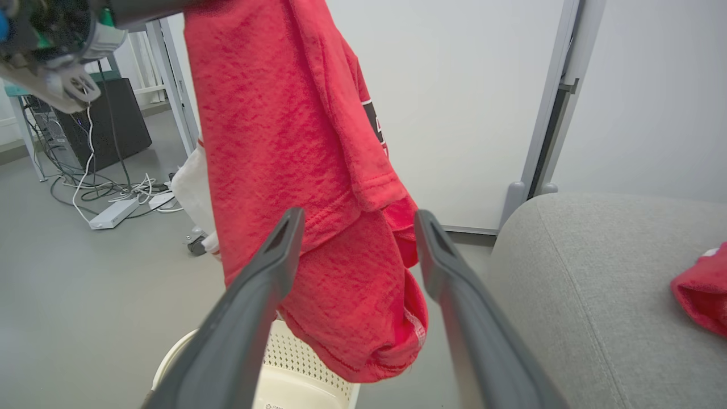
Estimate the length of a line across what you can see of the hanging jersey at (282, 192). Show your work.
True span ≈ 10.0 cm
Edges: (211, 204), (396, 174)
Span in pixels = √((396 - 211)² + (204 - 174)²) = 187 px
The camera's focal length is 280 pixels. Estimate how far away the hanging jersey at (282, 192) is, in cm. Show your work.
Depth = focal length · true span / span in pixels = 280 · 10.0 / 187 = 15.0 cm
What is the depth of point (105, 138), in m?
1.579
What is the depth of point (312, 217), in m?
0.151
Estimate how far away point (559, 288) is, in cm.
31.6
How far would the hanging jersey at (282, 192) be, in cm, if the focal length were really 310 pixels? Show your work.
Depth = focal length · true span / span in pixels = 310 · 10.0 / 187 = 16.6 cm
